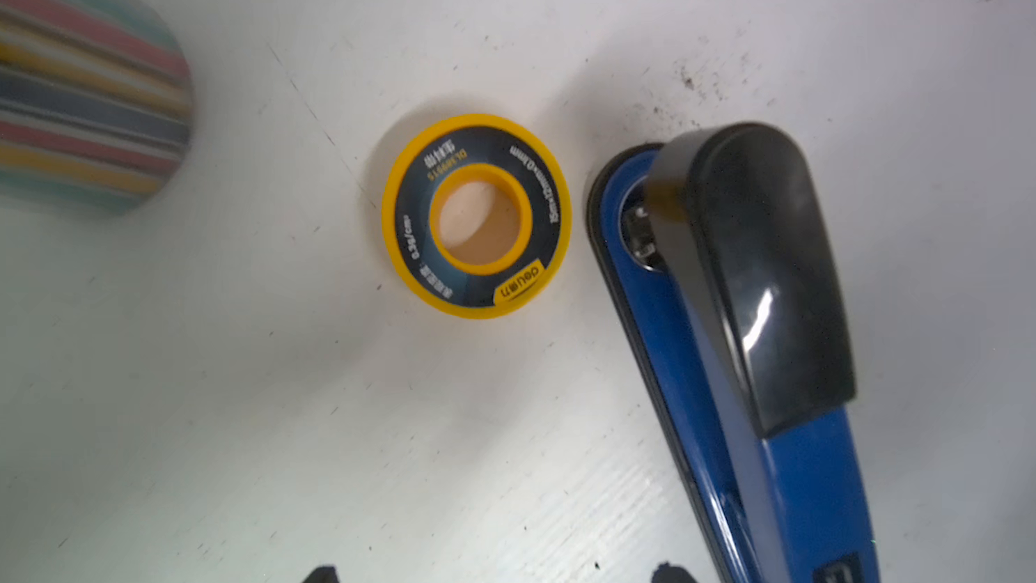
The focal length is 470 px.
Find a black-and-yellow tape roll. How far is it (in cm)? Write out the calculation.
Location: (484, 281)
Opposite edges: (413, 290), (538, 140)
Size in the image = √((538 - 413)² + (290 - 140)²) = 195 px
Real size ≈ 5.3 cm
Distance from the camera = focal length × real size / size in the image = 470 × 5.3 / 195 = 12.8 cm
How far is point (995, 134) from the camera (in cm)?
15.4
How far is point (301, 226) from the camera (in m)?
0.149
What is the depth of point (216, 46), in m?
0.145
